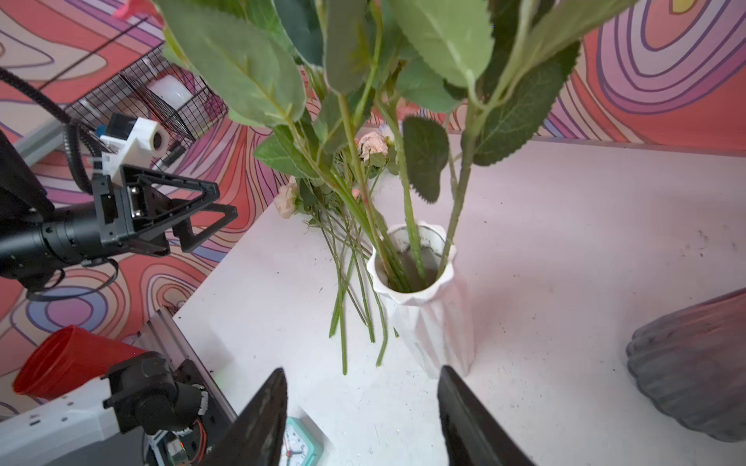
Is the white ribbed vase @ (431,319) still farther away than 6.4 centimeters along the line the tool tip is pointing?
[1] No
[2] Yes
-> [2] Yes
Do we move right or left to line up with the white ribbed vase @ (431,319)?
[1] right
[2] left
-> [1] right
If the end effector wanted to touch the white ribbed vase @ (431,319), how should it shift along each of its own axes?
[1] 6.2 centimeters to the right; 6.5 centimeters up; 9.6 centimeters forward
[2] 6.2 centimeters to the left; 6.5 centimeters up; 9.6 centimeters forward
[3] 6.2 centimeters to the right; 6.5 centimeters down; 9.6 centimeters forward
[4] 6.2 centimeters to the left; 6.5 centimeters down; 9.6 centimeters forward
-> [3] 6.2 centimeters to the right; 6.5 centimeters down; 9.6 centimeters forward
